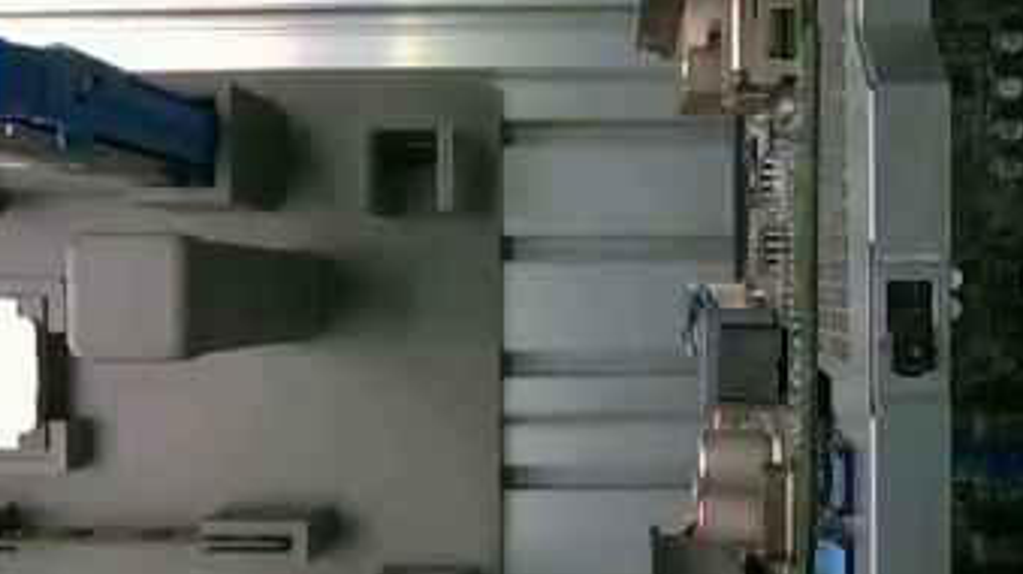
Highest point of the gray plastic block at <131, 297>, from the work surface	14.6 cm
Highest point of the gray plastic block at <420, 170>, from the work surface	4.3 cm
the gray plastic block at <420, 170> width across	3.2 cm
